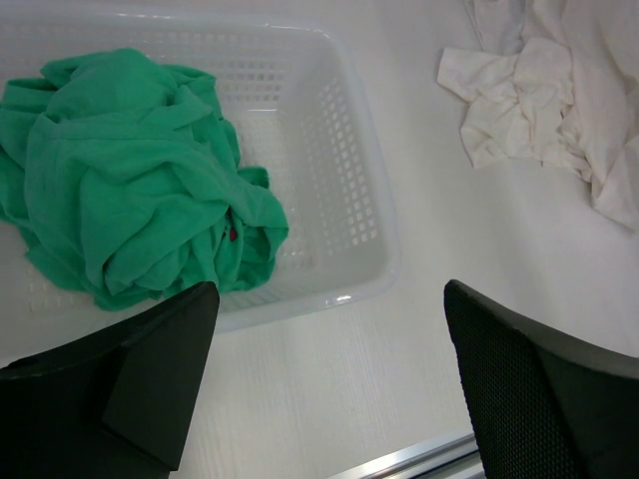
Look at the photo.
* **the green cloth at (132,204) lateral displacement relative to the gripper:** Left: 119 mm.
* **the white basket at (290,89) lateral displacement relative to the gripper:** Left: 41 mm.
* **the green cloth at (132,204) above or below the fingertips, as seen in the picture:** Above.
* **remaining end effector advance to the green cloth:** 86 mm.
